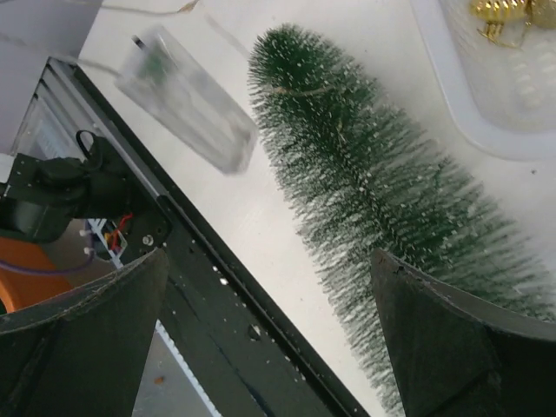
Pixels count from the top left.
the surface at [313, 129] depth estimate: 26 centimeters
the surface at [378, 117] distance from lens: 24 centimeters
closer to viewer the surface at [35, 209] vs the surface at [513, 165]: The surface at [513, 165]
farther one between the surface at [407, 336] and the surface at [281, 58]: The surface at [281, 58]
